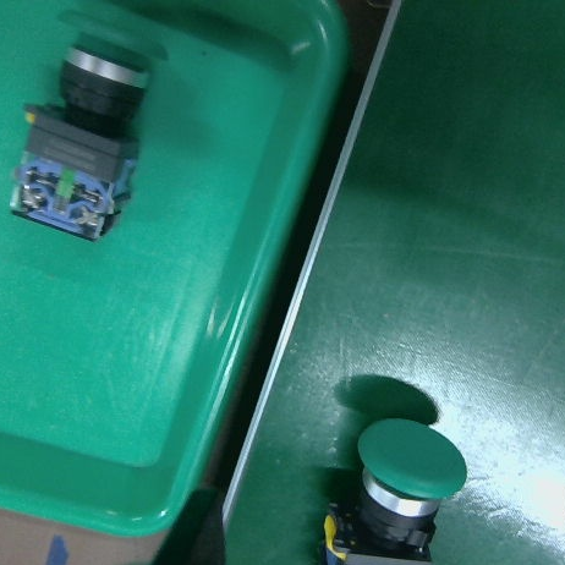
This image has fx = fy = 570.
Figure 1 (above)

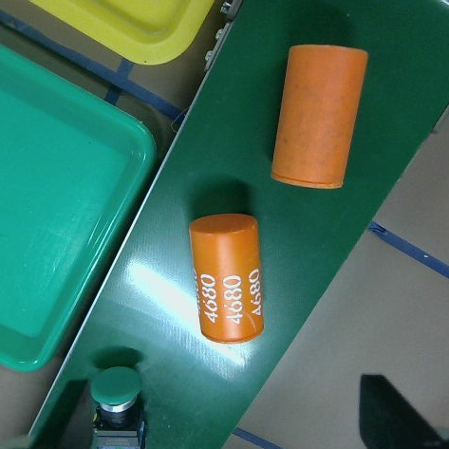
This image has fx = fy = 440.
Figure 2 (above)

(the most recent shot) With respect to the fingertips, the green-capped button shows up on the left side of the frame.
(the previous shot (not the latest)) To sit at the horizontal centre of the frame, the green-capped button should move left.
